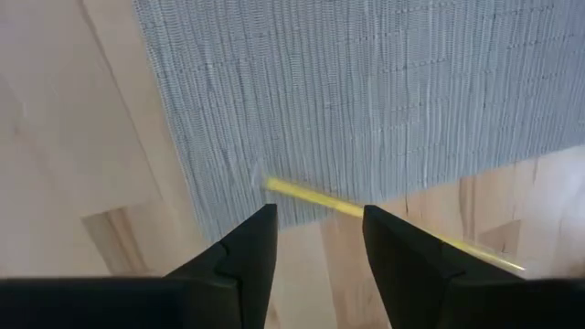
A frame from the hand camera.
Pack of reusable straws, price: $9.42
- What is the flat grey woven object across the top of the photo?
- Mat
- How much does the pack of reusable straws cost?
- It costs $9.42.
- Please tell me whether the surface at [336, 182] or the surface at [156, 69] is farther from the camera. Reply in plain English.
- The surface at [336, 182], I'd say.
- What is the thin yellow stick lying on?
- It lies partly on the grey woven material and partly on the wooden surface.
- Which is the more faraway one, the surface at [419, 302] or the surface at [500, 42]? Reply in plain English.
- That would be the surface at [500, 42].
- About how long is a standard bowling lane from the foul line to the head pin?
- A standard bowling lane is 60 feet, or about 18.3 metres, from the foul line to the head pin.
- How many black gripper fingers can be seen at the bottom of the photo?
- Two
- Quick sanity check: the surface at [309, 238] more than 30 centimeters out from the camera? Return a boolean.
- false
